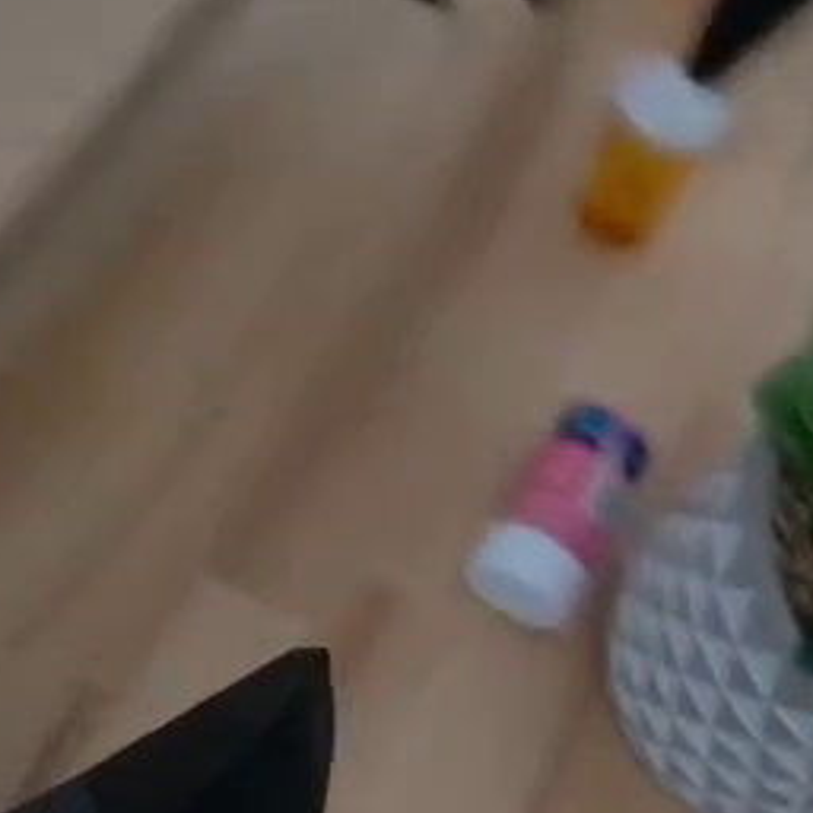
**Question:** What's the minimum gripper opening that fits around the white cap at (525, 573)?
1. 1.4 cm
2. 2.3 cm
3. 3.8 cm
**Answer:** 3. 3.8 cm

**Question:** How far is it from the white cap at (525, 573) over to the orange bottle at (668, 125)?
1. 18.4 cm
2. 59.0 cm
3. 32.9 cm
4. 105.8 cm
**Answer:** 1. 18.4 cm

